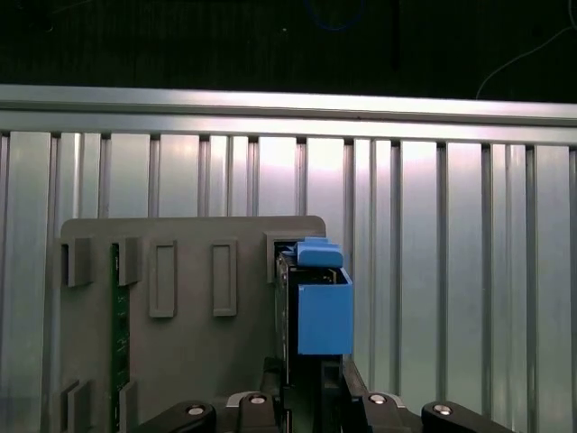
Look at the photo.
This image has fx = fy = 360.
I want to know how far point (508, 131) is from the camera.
0.302 m.
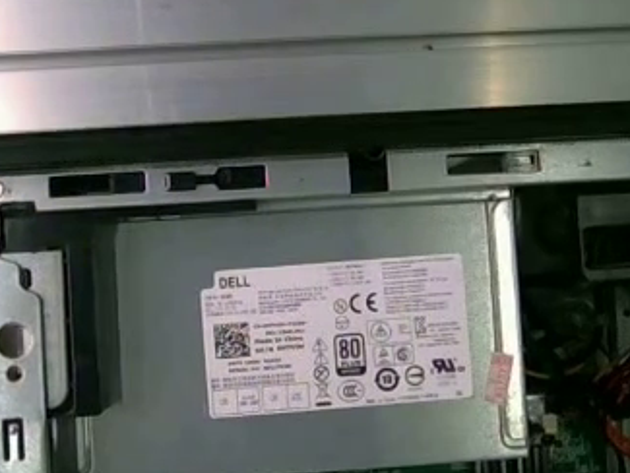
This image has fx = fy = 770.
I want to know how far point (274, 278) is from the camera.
0.222 m.
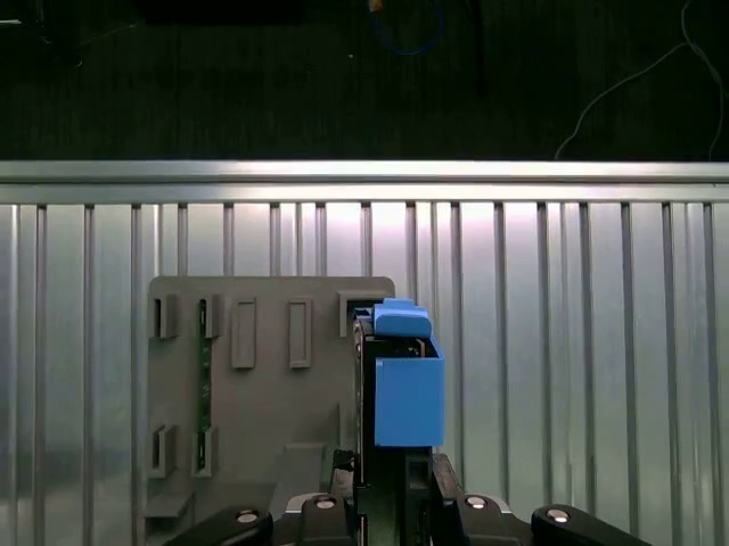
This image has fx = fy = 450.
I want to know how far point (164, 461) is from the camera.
0.348 m.
